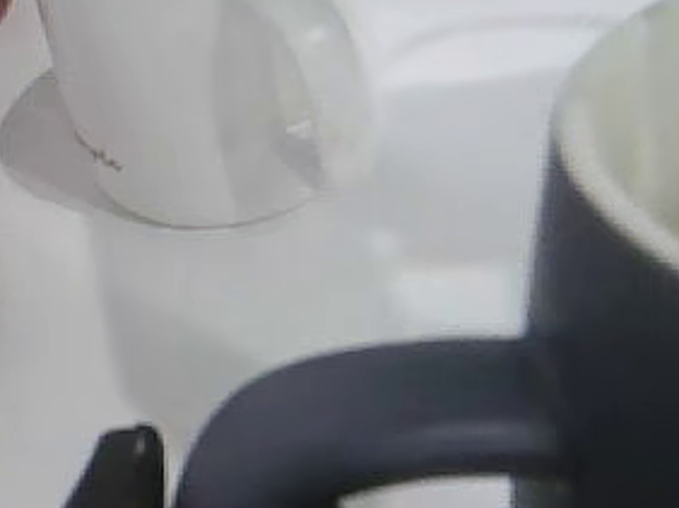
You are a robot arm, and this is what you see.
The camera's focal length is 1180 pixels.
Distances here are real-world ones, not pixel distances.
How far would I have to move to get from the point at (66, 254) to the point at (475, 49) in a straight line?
Around 136 mm
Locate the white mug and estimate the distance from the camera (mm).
(196, 1), 272 mm
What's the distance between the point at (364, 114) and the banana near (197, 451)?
There isn't a banana in this view.
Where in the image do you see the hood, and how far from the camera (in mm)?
I can't find the hood in this picture.
